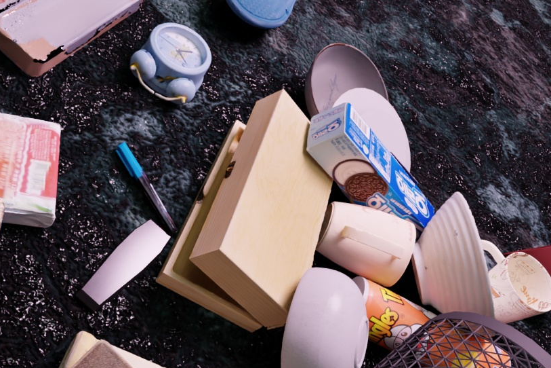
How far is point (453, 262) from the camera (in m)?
0.713
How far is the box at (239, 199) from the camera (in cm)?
71.4
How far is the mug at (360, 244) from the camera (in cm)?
74.3
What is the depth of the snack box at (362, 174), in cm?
77.7
